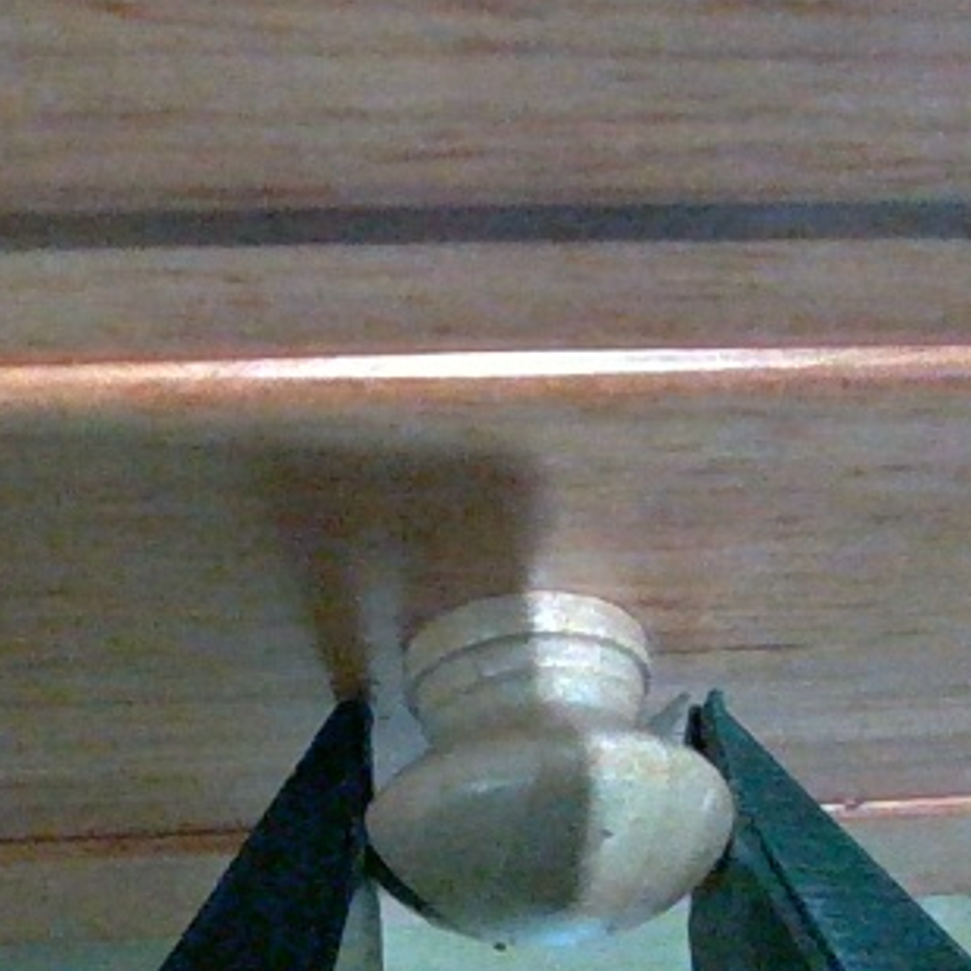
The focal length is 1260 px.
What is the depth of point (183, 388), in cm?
6.4
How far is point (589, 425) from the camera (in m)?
0.069
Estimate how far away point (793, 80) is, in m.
0.055
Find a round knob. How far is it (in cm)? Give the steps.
Location: (542, 796)
Edges: (439, 620), (608, 932)
Span in pixels = √((608 - 439)² + (932 - 620)²) = 355 px
True span ≈ 2.3 cm
Depth = focal length × true span / span in pixels = 1260 × 2.3 / 355 = 8.2 cm
